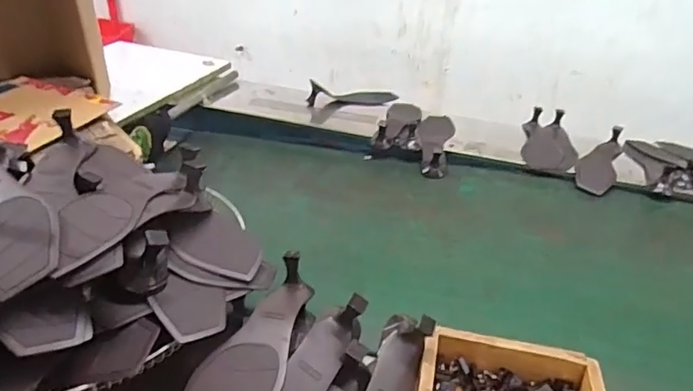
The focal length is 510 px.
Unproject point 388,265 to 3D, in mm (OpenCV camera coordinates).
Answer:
(62, 103, 746)

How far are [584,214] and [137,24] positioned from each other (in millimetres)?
2058

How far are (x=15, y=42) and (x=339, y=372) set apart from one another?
109.3 centimetres

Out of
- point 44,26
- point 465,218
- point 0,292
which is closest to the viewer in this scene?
point 0,292

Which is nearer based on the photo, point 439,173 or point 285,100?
point 439,173

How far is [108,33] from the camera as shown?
205.4 cm

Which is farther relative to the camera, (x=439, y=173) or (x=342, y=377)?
(x=439, y=173)

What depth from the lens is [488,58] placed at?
6.233 ft

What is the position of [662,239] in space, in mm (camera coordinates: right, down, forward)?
(542, 75, 865)

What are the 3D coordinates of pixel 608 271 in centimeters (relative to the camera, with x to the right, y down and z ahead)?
(40.8, 11.9, 78.8)

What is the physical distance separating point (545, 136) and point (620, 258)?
41.2 centimetres

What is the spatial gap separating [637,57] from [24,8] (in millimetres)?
1823

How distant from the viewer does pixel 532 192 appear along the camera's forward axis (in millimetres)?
995

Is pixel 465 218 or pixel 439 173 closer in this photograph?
pixel 465 218

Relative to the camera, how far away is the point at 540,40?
1.826 meters

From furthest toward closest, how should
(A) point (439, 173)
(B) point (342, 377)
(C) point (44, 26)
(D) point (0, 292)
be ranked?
(C) point (44, 26) → (A) point (439, 173) → (B) point (342, 377) → (D) point (0, 292)

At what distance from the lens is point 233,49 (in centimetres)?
215.3

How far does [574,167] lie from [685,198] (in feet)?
0.672

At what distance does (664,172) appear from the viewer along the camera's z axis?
974 mm

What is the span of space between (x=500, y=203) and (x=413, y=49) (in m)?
1.129

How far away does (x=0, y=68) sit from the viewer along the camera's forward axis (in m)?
1.138

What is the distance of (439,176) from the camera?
1.021m

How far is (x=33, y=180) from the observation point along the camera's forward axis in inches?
22.09
